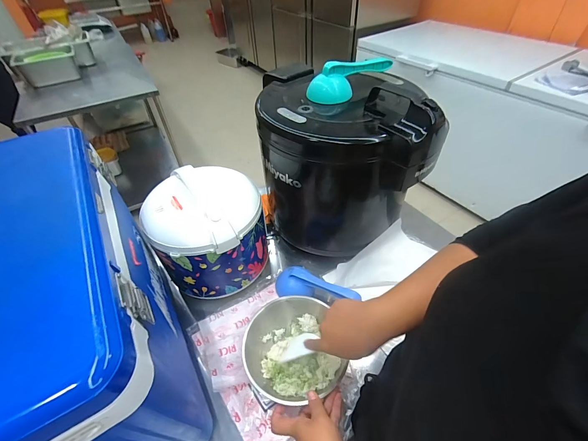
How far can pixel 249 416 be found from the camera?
1.678ft

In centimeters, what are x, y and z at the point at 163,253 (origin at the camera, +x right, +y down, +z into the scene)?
(-25.3, 6.4, 55.1)

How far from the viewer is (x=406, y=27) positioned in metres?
2.315

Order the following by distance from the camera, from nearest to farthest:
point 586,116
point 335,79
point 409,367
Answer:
point 409,367, point 335,79, point 586,116

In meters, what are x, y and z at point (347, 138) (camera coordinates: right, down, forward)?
(0.095, -0.145, 0.500)

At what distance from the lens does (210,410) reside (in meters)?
0.520

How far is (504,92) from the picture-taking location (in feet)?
4.935

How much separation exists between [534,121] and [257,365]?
71.23 inches

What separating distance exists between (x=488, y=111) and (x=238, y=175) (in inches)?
62.69

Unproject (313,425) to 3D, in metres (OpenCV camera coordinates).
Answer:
(0.028, 0.293, 0.405)

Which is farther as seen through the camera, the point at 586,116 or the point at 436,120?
the point at 586,116

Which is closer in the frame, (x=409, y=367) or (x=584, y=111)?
(x=409, y=367)

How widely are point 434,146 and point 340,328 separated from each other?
360 mm

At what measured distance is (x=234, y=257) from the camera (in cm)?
58.5

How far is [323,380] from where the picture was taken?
0.512 meters

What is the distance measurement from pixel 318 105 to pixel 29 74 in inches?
72.25

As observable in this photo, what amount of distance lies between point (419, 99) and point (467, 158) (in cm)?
156.2

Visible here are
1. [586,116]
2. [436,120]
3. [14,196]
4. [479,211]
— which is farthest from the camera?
[479,211]

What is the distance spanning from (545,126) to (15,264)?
6.698 ft

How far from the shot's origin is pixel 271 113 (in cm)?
56.9

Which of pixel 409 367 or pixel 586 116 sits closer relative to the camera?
pixel 409 367

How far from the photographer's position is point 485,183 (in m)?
1.813

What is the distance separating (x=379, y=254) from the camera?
712 millimetres
